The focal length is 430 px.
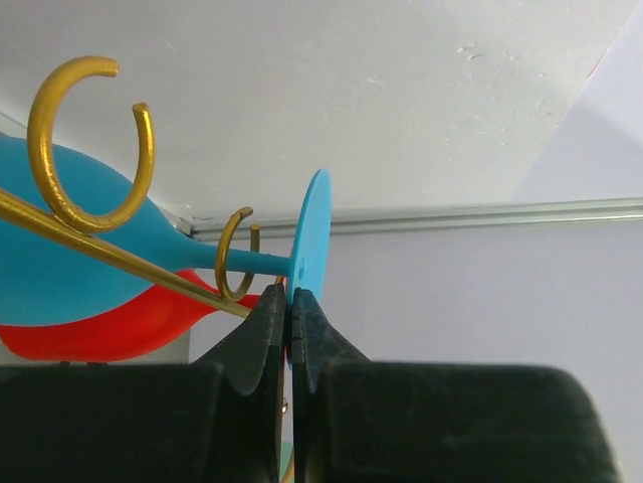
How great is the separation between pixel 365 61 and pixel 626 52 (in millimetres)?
231

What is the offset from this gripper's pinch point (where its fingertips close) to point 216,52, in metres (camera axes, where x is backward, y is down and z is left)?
(-0.226, -0.184, 0.080)

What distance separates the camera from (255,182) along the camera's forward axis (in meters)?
0.662

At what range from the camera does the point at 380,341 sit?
79.1 cm

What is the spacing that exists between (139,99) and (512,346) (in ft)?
2.248

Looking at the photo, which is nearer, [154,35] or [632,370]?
[154,35]

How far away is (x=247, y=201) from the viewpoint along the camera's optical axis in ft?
2.428

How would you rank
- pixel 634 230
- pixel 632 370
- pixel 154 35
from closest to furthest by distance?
pixel 154 35, pixel 632 370, pixel 634 230

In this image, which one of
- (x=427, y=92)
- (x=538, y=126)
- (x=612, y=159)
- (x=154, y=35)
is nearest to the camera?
(x=154, y=35)

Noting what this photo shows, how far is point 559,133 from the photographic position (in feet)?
1.762

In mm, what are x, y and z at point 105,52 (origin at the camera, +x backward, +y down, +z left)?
(-366, -165, 189)

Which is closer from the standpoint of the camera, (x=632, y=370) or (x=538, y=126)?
(x=538, y=126)

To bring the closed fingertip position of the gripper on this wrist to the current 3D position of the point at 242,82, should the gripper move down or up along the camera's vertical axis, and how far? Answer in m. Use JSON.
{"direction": "up", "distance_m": 0.173}

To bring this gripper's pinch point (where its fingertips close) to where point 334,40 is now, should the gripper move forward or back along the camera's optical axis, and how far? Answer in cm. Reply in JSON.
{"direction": "forward", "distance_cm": 21.9}

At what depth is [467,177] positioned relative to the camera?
0.662m

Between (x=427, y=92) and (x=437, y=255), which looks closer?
(x=427, y=92)

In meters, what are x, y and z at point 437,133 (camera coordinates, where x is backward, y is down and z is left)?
(-0.525, -0.128, -0.137)

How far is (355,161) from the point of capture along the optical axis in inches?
23.51

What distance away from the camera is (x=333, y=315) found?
818 millimetres

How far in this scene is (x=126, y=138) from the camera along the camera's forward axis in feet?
1.693

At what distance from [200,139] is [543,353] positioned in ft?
2.110

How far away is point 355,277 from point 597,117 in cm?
45.9

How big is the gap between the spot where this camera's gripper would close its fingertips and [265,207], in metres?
0.636

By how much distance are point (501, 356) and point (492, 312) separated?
0.247 feet

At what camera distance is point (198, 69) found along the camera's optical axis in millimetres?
396

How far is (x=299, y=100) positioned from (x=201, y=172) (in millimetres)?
231

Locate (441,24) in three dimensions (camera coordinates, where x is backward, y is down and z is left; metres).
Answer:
(-0.355, -0.175, -0.096)
